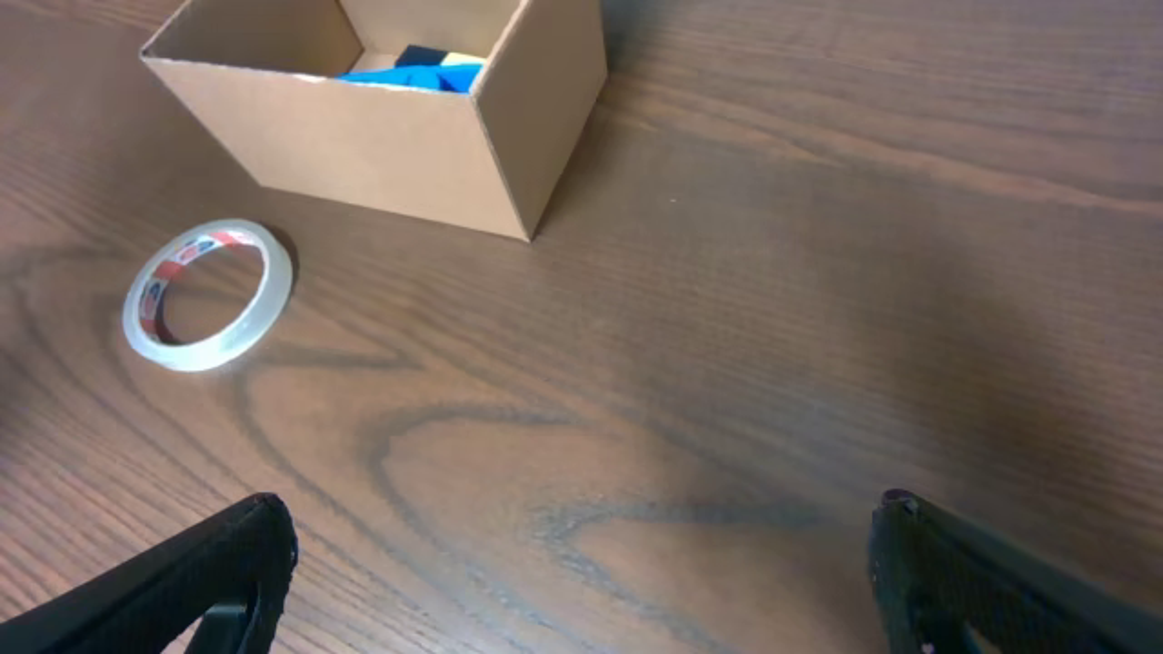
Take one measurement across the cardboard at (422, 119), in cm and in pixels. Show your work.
Real size ≈ 21.1 cm
Edge pixels: (200, 119), (584, 119)
Size in pixels = 584 − 200 = 384 px
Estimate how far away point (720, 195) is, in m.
0.315
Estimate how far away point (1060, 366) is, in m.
0.246
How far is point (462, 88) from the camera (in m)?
0.322
